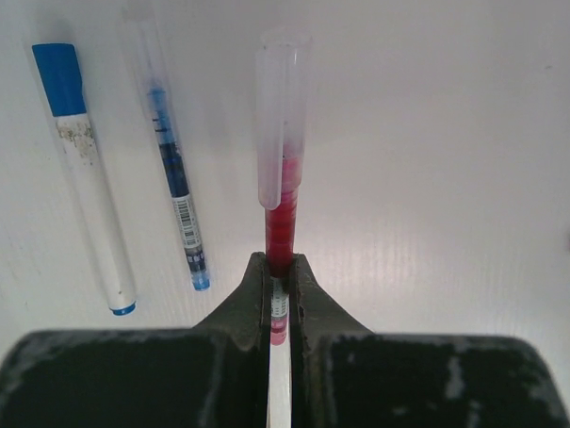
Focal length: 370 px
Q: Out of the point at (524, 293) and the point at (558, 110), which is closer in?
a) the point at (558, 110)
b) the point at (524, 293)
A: a)
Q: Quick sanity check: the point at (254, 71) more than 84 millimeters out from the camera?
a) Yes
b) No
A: a)
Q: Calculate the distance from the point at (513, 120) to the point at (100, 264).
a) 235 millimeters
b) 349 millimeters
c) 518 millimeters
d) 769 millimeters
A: a)
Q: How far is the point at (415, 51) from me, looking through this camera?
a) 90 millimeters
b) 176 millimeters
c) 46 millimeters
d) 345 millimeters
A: b)
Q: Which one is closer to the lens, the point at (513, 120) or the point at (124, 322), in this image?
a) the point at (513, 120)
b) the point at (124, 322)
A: a)
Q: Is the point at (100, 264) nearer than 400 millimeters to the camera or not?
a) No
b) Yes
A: b)
